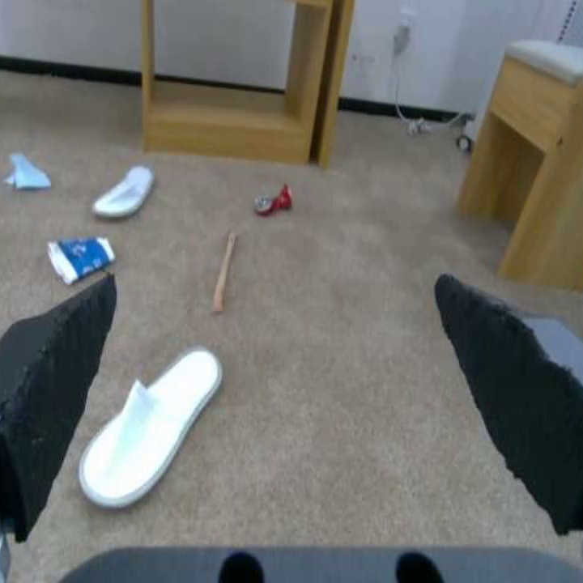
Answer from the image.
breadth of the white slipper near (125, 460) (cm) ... 9.2
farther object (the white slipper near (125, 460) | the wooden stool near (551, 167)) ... wooden stool
